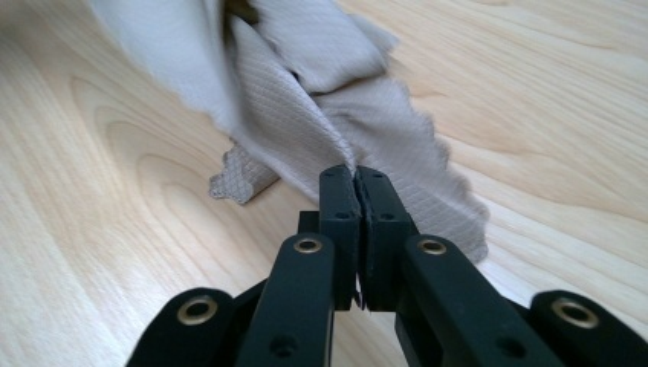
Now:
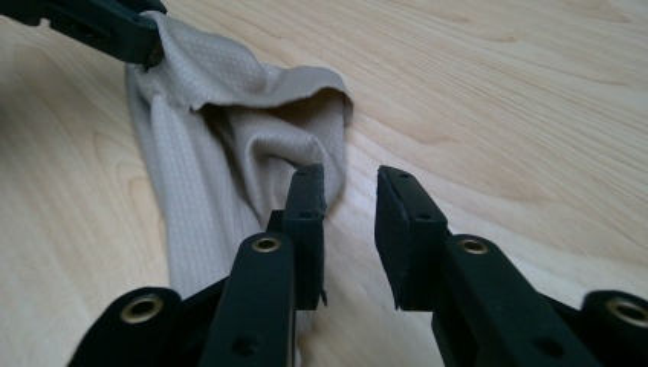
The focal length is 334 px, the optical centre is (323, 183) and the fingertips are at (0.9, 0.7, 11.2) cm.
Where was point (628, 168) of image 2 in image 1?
[614, 126]
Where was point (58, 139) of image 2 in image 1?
[34, 83]
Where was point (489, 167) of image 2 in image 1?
[477, 121]
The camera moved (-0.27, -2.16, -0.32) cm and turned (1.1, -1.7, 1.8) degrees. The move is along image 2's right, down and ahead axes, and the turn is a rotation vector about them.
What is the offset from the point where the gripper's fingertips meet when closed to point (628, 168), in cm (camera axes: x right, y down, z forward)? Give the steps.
Match in image 1: (614, 126)
Lens distortion: small
Without the rotation = (614, 126) rotated by (-1.1, 1.7, -1.8) degrees = (629, 122)
Disparity in y = 122 - 168 = -46 px
Pixels from centre = 122 - 183 = -61 px
Depth = (focal length * move down - pixels from centre * move ahead) / disparity = (334 * (-2.16) - (-61) * (-0.32)) / (-46) = (-721.44 - 19.52) / (-46) = -740.96 / (-46) = 16.1 cm
Right of the camera ~ 14.9 cm
Down from the camera ~ -0.7 cm
From the fingertips = (right, down, depth) - fingertips = (14.9, -0.7, 16.1) - (0.9, 0.7, 11.2) = (14.0, -1.4, 4.9) cm
Between the fingers? no
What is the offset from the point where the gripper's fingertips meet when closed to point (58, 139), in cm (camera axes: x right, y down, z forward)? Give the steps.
Match in image 1: (34, 83)
Lens distortion: small
Without the rotation = (34, 83) rotated by (-1.1, 1.7, -1.8) degrees = (50, 101)
Disparity in y = 101 - 139 = -38 px
Pixels from centre = 101 - 183 = -82 px
Depth = (focal length * move down - pixels from centre * move ahead) / disparity = (334 * (-2.16) - (-82) * (-0.32)) / (-38) = (-721.44 - 26.24) / (-38) = -747.68 / (-38) = 19.7 cm
Right of the camera ~ -15.8 cm
Down from the camera ~ -2.6 cm
From the fingertips = (right, down, depth) - fingertips = (-15.8, -2.6, 19.7) - (0.9, 0.7, 11.2) = (-16.7, -3.3, 8.5) cm
Between the fingers? no
